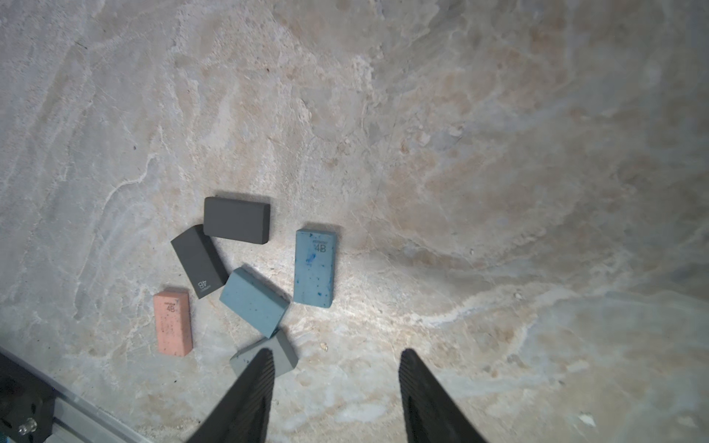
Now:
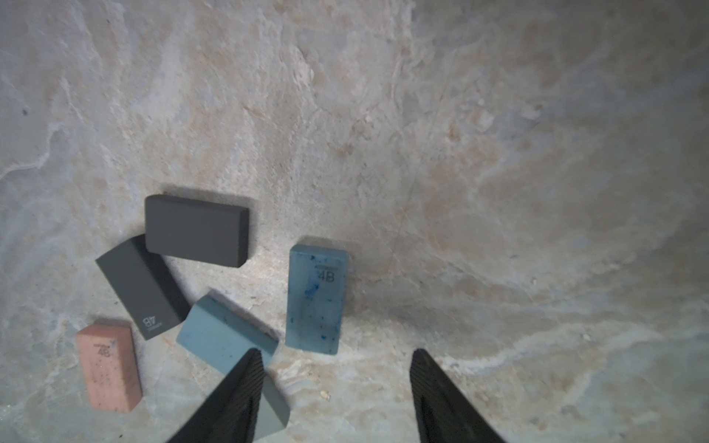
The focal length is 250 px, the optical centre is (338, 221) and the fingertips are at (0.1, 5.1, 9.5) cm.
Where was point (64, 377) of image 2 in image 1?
[140, 333]
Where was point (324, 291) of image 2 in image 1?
[319, 259]
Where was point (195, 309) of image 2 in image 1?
[232, 276]
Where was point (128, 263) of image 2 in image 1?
[191, 243]
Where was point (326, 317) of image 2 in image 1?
[321, 279]
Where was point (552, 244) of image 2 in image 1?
[482, 223]
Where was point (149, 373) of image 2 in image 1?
[198, 329]
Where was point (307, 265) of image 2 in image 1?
[307, 241]
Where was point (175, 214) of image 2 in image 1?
[222, 208]
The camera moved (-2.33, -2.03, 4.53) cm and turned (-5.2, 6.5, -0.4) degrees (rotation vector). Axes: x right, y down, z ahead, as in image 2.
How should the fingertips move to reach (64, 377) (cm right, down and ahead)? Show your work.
In image 1: (140, 333)
Lens distortion: small
Corrected for the turn = (140, 333) rotated by (5.2, -6.5, 0.4) degrees = (97, 315)
Shift in y = 315 - 377 = -62 px
Pixels from centre = 315 - 221 = 94 px
Depth = (focal length * move down - pixels from centre * move ahead) / shift = (250 * (-2.03) - 94 * 4.53) / (-62) = (-507.5 - 425.82) / (-62) = -933.32 / (-62) = 15.1 cm
Right of the camera ~ -16.6 cm
Down from the camera ~ 8.9 cm
From the fingertips = (right, down, depth) - fingertips = (-16.6, 8.9, 15.1) - (0.1, 5.1, 9.5) = (-16.7, 3.8, 5.6) cm
If I closed now, would that point be between the fingertips? no
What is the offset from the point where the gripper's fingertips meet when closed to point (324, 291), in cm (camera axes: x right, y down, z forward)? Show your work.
In image 1: (319, 259)
Lens distortion: small
Corrected for the turn = (319, 259) rotated by (5.2, -6.5, 0.4) degrees = (290, 236)
Shift in y = 236 - 291 = -55 px
Pixels from centre = 236 - 221 = 15 px
Depth = (focal length * move down - pixels from centre * move ahead) / shift = (250 * (-2.03) - 15 * 4.53) / (-55) = (-507.5 - 67.95) / (-55) = -575.45 / (-55) = 10.5 cm
Right of the camera = (x - centre x) * depth / focal length = (324 - 338) * 10.5 / 250 = -0.6 cm
Down from the camera = (y - centre y) * depth / focal length = (291 - 221) * 10.5 / 250 = 2.9 cm
From the fingertips = (right, down, depth) - fingertips = (-0.6, 2.9, 10.5) - (0.1, 5.1, 9.5) = (-0.7, -2.2, 1.0) cm
If I closed now, would that point be between the fingertips? no
